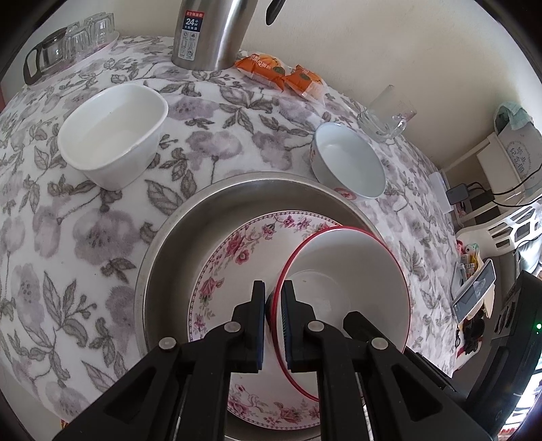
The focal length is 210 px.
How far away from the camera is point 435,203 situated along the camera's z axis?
40.7 centimetres

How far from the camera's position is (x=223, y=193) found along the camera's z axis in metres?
0.156

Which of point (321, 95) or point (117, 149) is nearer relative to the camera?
point (117, 149)

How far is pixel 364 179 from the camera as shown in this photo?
25.2 centimetres

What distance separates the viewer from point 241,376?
127mm

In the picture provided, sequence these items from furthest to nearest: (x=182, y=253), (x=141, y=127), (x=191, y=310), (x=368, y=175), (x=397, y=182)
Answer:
(x=397, y=182)
(x=368, y=175)
(x=141, y=127)
(x=182, y=253)
(x=191, y=310)

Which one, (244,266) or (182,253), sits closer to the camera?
(182,253)

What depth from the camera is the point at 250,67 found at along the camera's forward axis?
262 mm

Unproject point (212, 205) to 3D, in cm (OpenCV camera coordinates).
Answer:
(-4.3, -2.1, 15.2)

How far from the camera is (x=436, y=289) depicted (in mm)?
301

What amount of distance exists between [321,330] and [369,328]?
3.28 inches

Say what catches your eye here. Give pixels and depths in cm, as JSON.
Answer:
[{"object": "floral plate", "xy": [237, 258], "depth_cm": 15.7}, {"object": "red-rimmed bowl", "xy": [352, 271], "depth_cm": 16.2}, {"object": "steel basin", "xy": [176, 244], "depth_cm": 13.3}]

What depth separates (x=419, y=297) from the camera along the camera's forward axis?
275 mm

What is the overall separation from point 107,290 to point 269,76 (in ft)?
1.218

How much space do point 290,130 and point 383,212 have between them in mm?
191

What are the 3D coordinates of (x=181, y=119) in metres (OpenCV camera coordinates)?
(-0.112, -0.143, 0.218)

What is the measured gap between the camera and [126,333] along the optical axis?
13.4 cm

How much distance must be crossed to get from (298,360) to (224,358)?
2.7 cm
